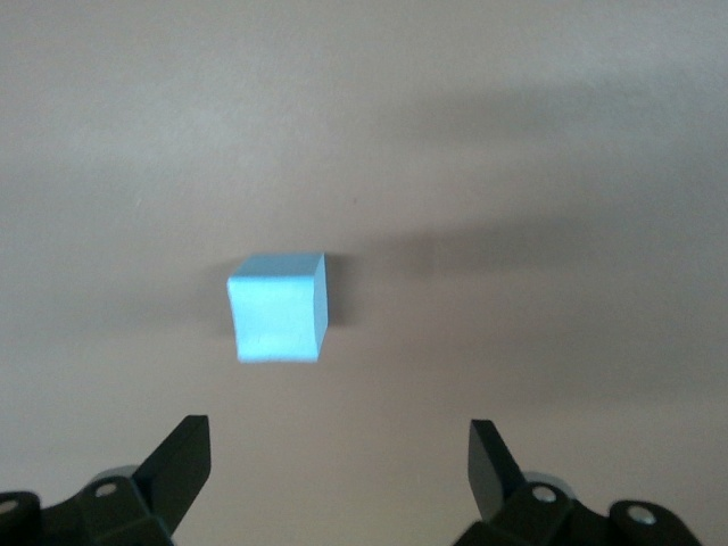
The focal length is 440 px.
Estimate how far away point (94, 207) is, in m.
0.330
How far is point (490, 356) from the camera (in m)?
0.364
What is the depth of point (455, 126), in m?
0.307
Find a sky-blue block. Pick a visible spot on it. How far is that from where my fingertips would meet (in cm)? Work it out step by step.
Where the fingertips would meet: pixel (339, 444), depth ≈ 16.4 cm
Sky-blue block: pixel (276, 290), depth ≈ 29.2 cm
Forward = object depth − fingertip depth = 29.2 − 16.4 = 12.8 cm
Right of the fingertips ≈ -5.0 cm
Down from the fingertips ≈ -5.4 cm
Total distance = √(forward² + right² + down²) = √(12.8² + (-5.0)² + (-5.4)²) = 14.8 cm
